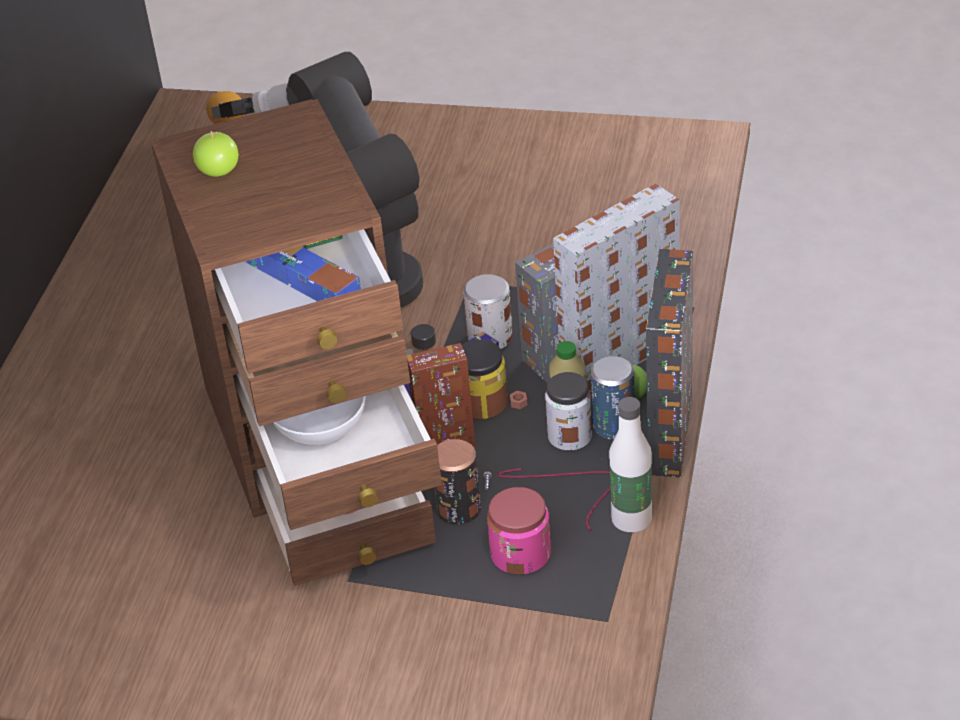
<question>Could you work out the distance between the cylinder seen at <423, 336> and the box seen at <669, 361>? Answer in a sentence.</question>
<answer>The cylinder seen at <423, 336> and the box seen at <669, 361> sit about 0.55 m from each other.</answer>
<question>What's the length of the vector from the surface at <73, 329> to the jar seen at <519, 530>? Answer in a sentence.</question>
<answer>In the real scene, the surface at <73, 329> and the jar seen at <519, 530> are separated by 0.98 m, point to point.</answer>
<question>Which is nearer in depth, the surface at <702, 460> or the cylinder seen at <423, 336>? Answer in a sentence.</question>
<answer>Of the surface at <702, 460> and the cylinder seen at <423, 336>, the camera is closer to the cylinder seen at <423, 336>.</answer>
